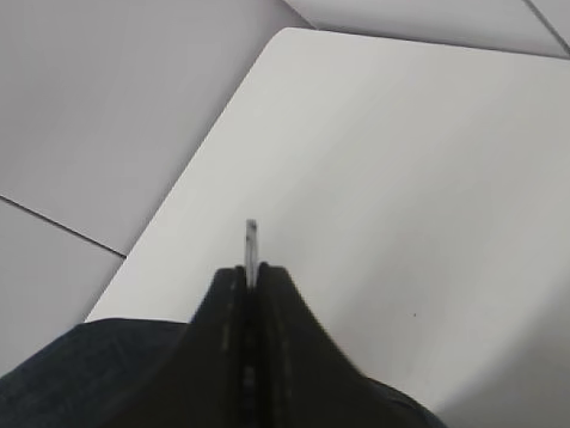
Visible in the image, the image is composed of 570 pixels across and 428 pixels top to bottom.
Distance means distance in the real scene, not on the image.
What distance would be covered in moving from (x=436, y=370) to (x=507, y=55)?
204 mm

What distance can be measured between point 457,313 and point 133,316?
40.4 centimetres

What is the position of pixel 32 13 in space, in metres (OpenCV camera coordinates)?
(-0.263, -0.209, 0.595)

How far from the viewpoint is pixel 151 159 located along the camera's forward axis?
0.699 metres

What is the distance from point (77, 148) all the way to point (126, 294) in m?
0.176

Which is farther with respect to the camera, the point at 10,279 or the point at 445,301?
the point at 10,279

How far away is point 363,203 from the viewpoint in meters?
0.418

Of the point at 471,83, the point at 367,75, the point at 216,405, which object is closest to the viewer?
the point at 216,405

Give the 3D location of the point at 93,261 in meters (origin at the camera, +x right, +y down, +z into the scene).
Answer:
(-0.233, 0.058, 0.710)

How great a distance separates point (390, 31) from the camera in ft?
1.709

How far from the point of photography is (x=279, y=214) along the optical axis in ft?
1.637

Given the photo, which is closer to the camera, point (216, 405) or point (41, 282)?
point (216, 405)

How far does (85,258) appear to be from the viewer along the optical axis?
27.77 inches

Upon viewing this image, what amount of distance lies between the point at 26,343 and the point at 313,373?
721mm

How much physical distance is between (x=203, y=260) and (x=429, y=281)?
10.83 inches

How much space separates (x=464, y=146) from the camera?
36.9 cm

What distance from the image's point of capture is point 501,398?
0.896ft

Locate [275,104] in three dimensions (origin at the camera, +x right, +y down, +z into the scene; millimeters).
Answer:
(-10, -116, 616)

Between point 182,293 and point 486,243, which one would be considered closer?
point 486,243

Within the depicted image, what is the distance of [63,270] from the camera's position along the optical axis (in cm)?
70.0

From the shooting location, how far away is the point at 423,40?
0.486 m

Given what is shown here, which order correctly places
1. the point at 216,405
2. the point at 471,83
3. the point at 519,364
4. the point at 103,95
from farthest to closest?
the point at 103,95 → the point at 471,83 → the point at 519,364 → the point at 216,405
